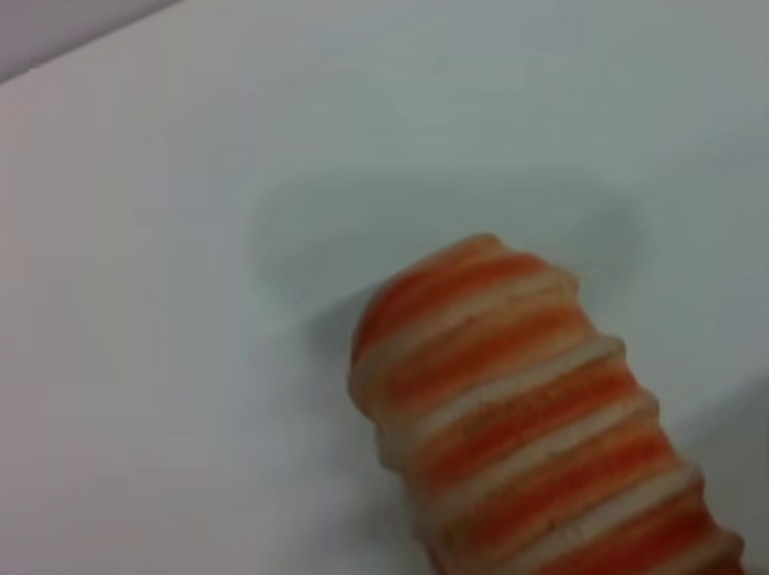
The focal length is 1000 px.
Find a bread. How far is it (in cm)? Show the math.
Pixel: (556, 474)
Opposite edges: (429, 552), (658, 415)
Size in pixels = √((658 - 429)² + (552 - 415)²) = 267 px
Actual size ≈ 6.1 cm
Distance = focal length × actual size / size in pixels = 1000 × 6.1 / 267 = 22.8 cm
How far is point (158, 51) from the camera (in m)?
0.313
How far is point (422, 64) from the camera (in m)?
0.304
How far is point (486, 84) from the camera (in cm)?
30.0
